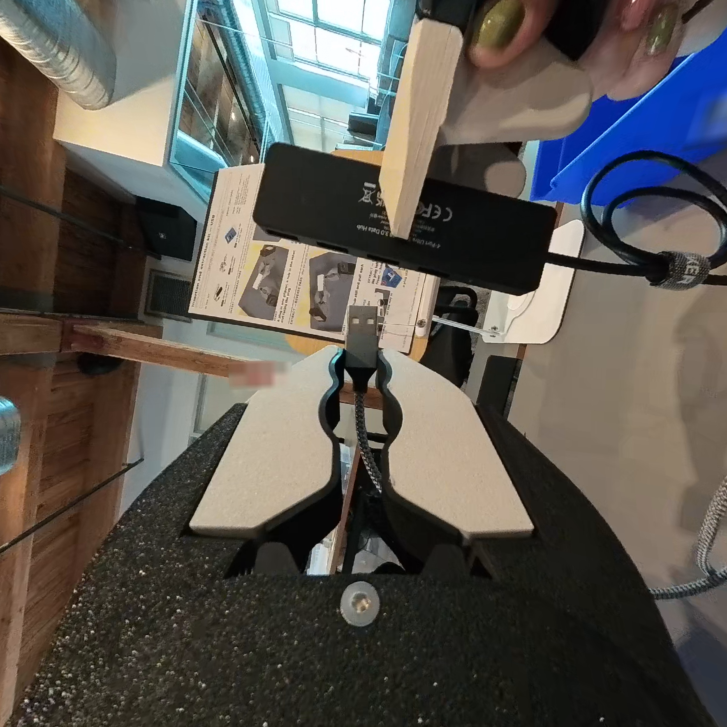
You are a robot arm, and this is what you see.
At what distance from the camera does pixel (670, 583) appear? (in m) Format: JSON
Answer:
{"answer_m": 0.248}
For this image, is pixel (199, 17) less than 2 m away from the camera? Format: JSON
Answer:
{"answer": false}
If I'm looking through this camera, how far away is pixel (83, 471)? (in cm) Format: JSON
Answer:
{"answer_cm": 362.8}
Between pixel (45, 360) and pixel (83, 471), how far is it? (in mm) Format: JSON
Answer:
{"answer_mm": 1855}
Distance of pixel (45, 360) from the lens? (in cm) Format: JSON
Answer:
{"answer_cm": 245.9}
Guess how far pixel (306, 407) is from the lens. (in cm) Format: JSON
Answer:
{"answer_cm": 9.2}
